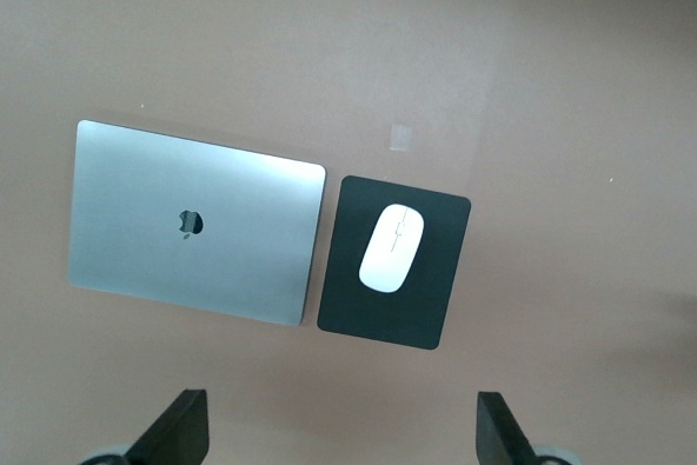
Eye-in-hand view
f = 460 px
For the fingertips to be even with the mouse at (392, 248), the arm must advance 39.4 cm.
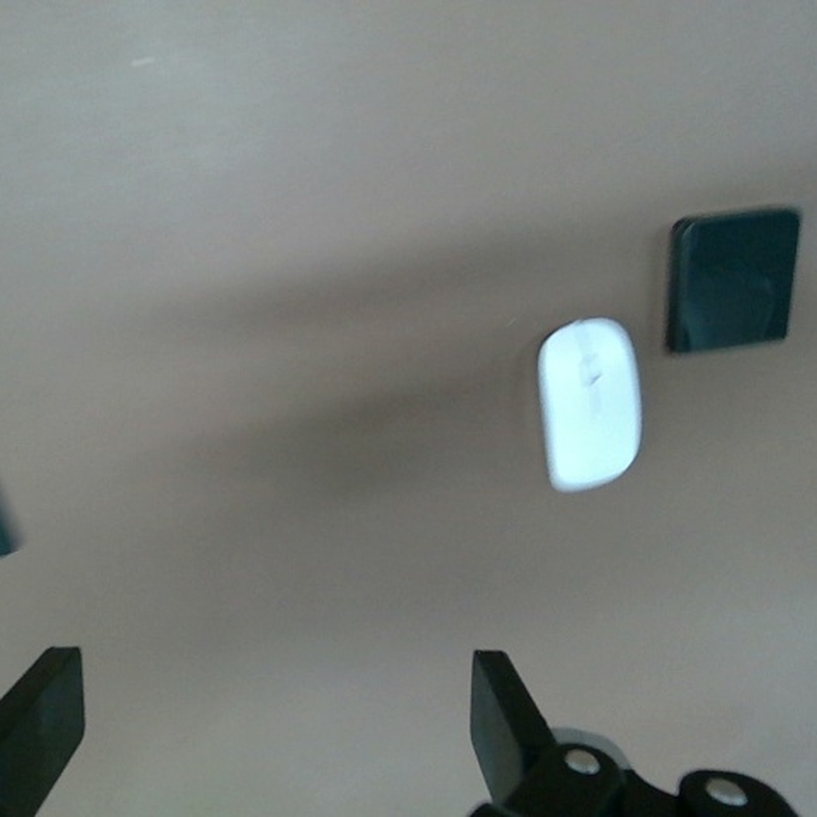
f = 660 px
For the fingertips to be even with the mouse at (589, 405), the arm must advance 25.9 cm.
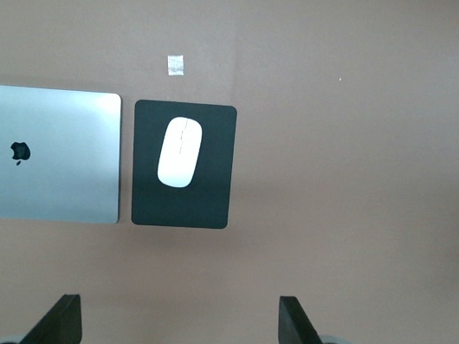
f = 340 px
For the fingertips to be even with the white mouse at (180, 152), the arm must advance 37.1 cm.
